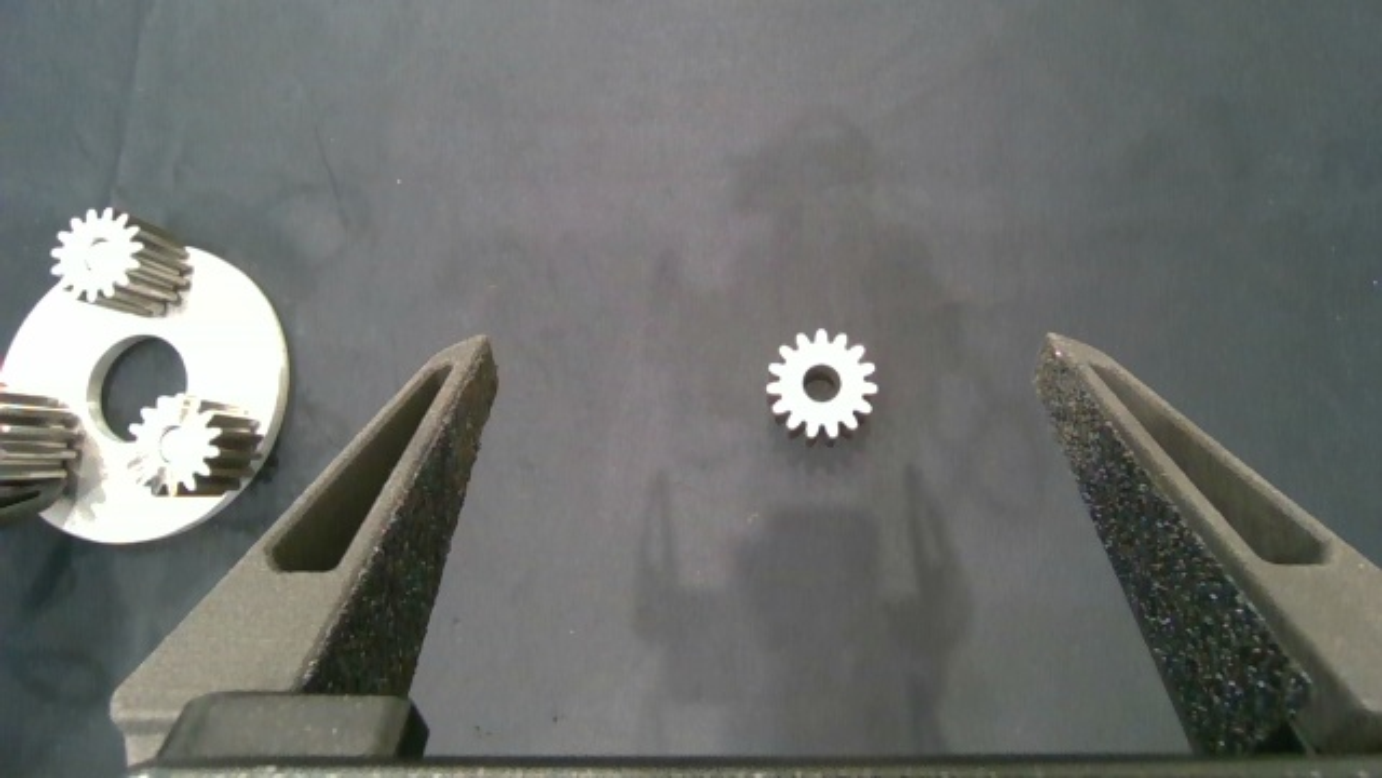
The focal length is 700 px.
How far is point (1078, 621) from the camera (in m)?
0.27
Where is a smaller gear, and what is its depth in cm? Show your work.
Location: (823, 387)
Edges: (780, 348), (860, 418)
Size in the image = √((860 − 780)² + (418 − 348)²) = 106 px
Real size ≈ 4.1 cm
Depth = focal length × real size / size in the image = 700 × 4.1 / 106 = 27.1 cm
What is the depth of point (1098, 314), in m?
0.29
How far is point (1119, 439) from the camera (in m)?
0.10
